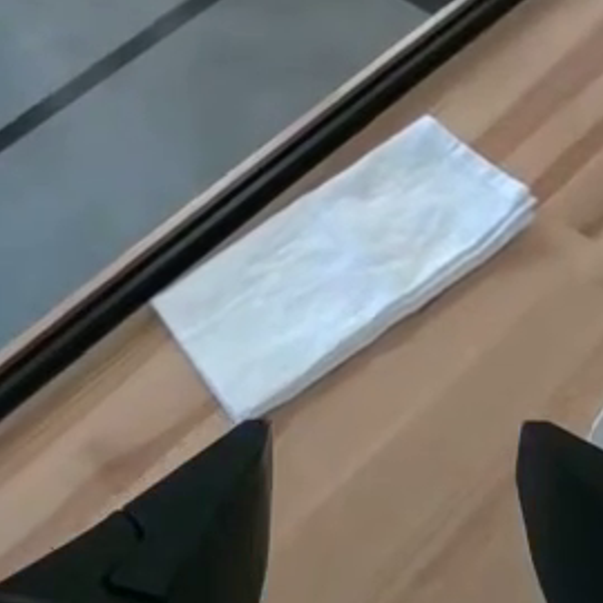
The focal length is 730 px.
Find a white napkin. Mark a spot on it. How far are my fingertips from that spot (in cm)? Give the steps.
Where the fingertips would meet: pixel (411, 459), depth ≈ 11.0 cm
White napkin: pixel (291, 300), depth ≈ 46.3 cm
Forward = object depth - fingertip depth = 46.3 - 11.0 = 35.3 cm
Right of the fingertips ≈ -4.4 cm
Down from the fingertips ≈ -4.0 cm
Total distance = √(forward² + right² + down²) = √(35.3² + (-4.4)² + (-4.0)²) = 35.8 cm
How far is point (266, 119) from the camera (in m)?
1.728
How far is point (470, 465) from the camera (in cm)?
40.7
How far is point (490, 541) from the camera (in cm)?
38.6
